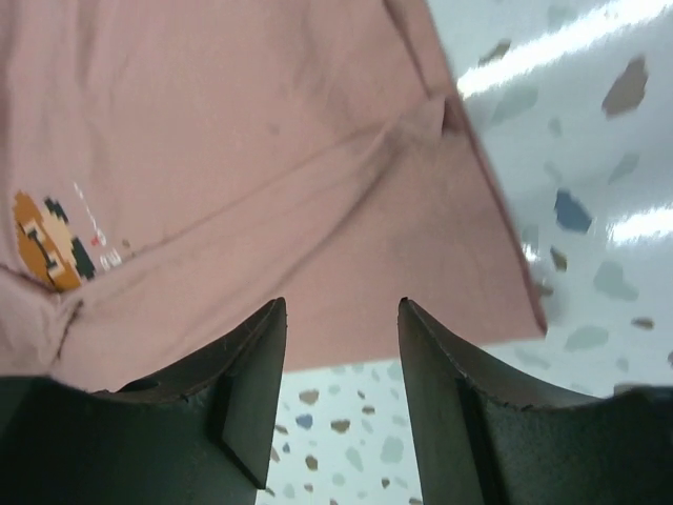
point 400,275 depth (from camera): 23.6 centimeters
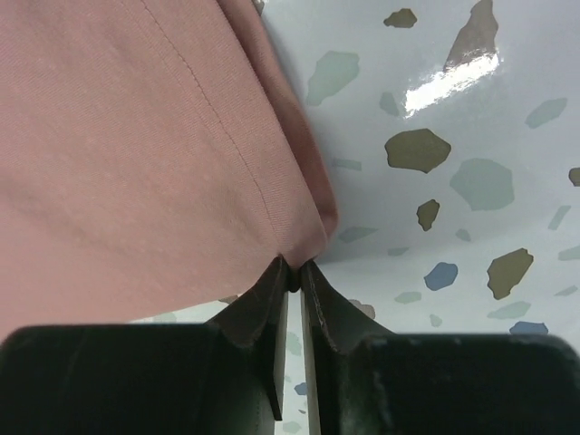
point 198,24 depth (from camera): 10.6 centimeters
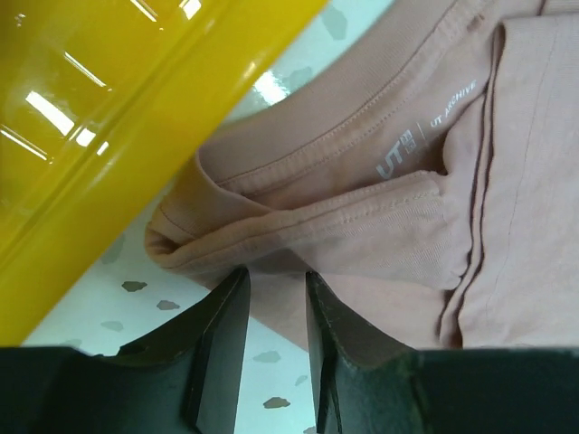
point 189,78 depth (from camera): 10.7 centimeters
